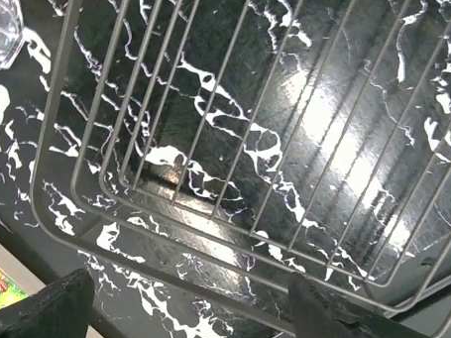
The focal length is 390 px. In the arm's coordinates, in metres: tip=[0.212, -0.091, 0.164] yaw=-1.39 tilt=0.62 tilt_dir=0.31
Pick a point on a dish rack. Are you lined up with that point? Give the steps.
Dish rack: at (178, 208)
Spot straight below the gripper: (211, 200)
Error right in the image ≈ -0.025 m
Error up in the image ≈ -0.008 m
Image right, in the arm's axes = (cos(yaw), sin(yaw)) = (cos(-1.39), sin(-1.39)) = (0.180, -0.984)
Image up, in the arm's axes = (-sin(yaw), cos(yaw)) = (0.984, 0.180)
Move = error right × image right + error up × image up = -0.025 × (0.180, -0.984) + (-0.008) × (0.984, 0.180) = (-0.012, 0.023) m
Target = tip + move = (0.212, -0.091) + (-0.012, 0.023) = (0.200, -0.068) m
Length of the move = √((-0.012)² + 0.023²) = 0.026 m
Lined up (within 0.02 m)? 0.026 ≥ 0.02, so no
